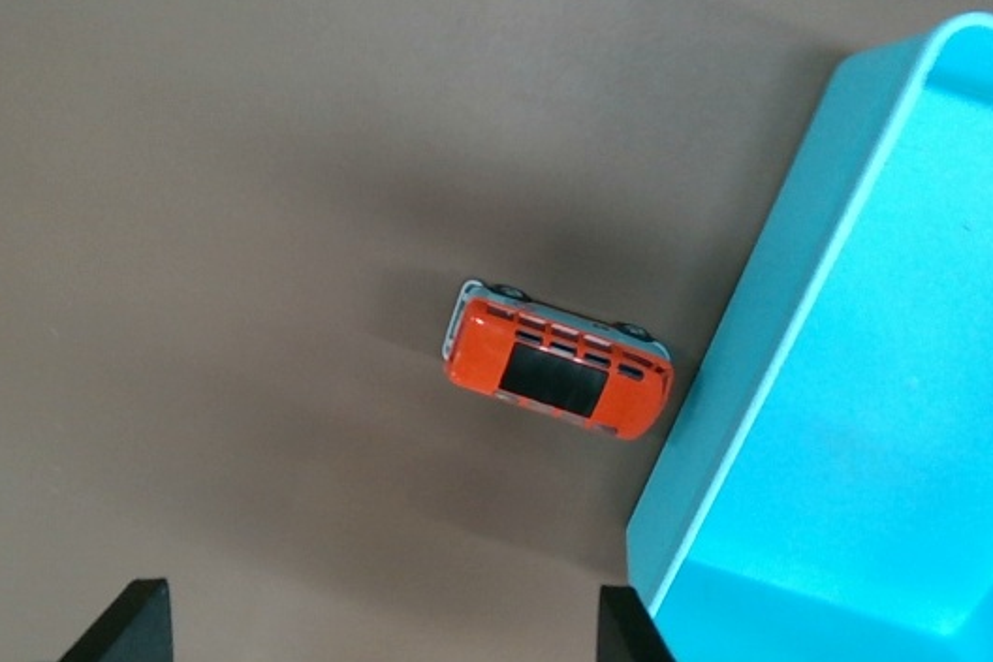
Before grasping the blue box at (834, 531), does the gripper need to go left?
No.
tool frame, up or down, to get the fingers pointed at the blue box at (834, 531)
Down.
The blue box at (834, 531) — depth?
Around 43 cm.
